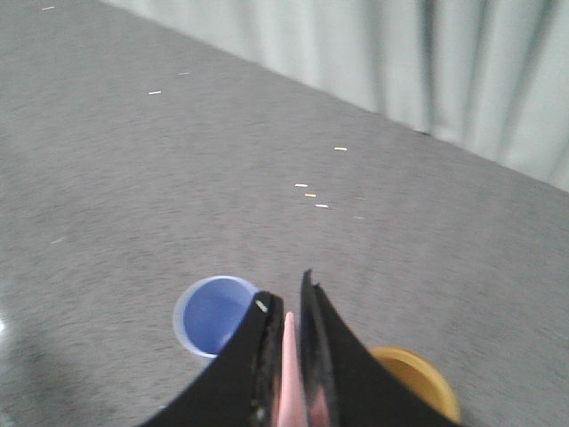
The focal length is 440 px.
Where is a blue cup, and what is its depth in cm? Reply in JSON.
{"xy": [212, 307], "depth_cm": 43.6}
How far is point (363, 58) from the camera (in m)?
0.654
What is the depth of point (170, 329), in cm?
50.4
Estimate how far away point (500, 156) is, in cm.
62.4
